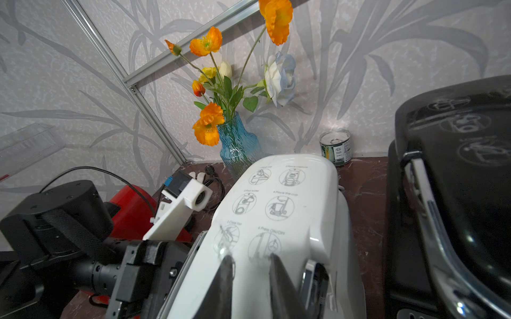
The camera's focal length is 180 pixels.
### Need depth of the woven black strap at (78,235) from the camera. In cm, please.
17.9 cm.

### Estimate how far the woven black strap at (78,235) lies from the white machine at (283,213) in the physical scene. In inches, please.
8.0 in.

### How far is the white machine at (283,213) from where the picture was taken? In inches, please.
4.9 in.

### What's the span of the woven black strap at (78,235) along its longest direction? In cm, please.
7.5 cm.

